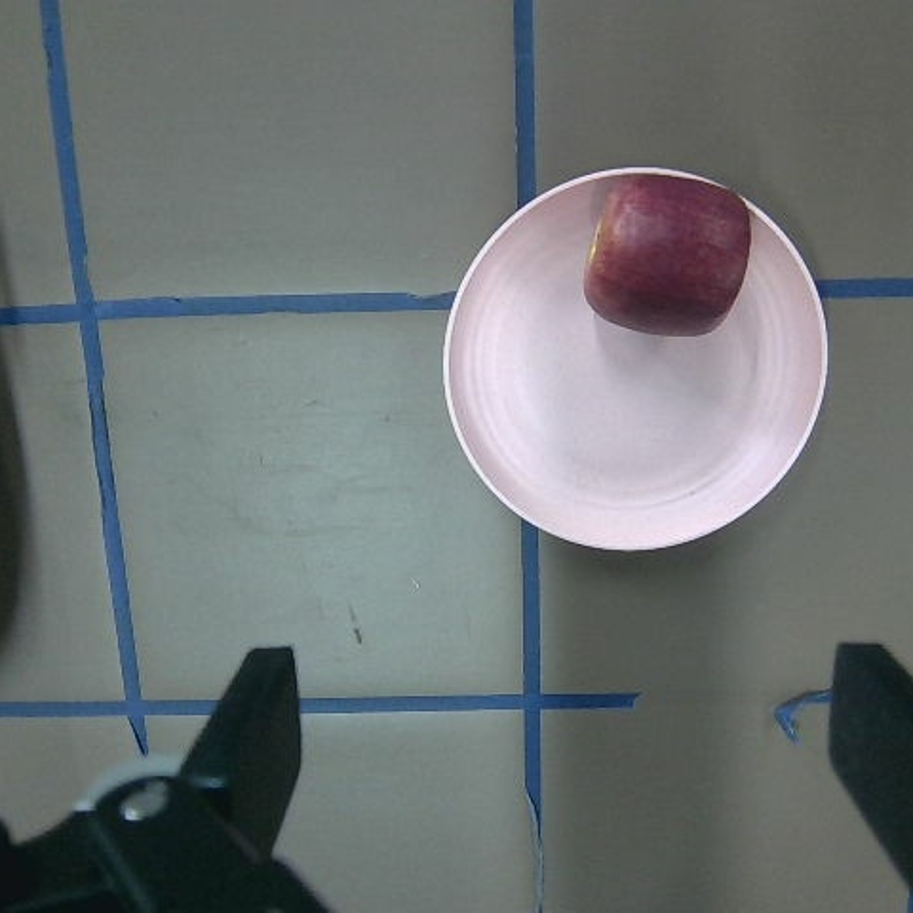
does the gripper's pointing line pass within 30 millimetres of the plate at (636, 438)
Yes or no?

no

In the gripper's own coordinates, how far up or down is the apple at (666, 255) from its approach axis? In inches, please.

3.0 inches up

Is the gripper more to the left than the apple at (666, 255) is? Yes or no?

yes

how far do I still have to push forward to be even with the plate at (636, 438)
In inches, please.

13.1 inches

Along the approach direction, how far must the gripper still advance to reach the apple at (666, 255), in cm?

25.7 centimetres

